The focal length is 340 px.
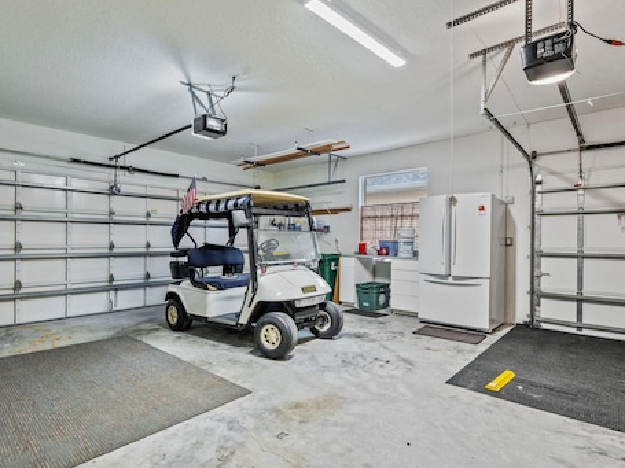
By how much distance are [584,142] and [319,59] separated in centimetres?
425

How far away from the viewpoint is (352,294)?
278 inches

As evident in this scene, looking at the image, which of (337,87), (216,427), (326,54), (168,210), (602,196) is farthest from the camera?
(168,210)

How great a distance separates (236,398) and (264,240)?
1996 millimetres

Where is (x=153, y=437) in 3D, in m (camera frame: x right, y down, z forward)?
(-1.10, 1.40, 2.28)

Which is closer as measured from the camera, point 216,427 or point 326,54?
point 216,427

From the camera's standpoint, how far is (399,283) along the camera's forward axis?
628 centimetres

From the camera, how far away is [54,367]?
3496 millimetres

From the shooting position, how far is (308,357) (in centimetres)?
389

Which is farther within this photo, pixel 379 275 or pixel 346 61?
pixel 379 275

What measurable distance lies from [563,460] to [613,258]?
4.02 meters

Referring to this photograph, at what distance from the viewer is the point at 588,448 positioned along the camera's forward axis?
2279mm

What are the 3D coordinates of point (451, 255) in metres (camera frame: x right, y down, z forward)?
(2.11, 0.34, 5.34)

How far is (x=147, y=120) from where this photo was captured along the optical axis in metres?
5.30

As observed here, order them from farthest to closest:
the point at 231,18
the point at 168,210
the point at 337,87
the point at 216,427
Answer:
1. the point at 168,210
2. the point at 337,87
3. the point at 231,18
4. the point at 216,427

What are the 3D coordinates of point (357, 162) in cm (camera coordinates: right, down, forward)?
(99, -158, 773)

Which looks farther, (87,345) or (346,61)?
(87,345)

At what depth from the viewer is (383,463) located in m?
2.07

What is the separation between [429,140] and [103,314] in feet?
22.5

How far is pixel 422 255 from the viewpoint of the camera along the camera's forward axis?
18.5 ft

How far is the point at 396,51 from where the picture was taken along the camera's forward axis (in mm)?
3253

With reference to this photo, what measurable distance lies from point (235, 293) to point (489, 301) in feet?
12.0

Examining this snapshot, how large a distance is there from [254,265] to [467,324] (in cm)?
335
